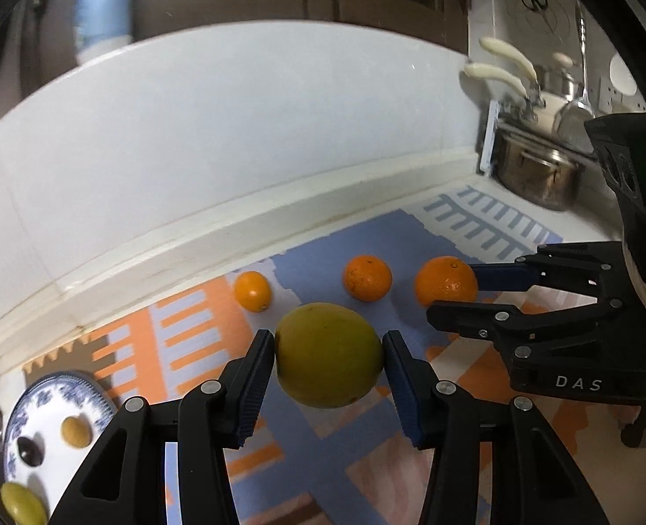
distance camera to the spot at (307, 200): 31 centimeters.
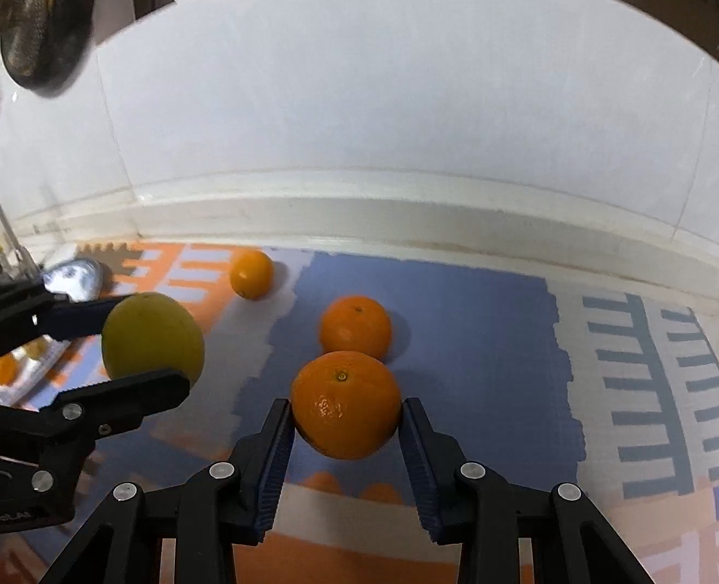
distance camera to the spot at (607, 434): 14 centimeters.
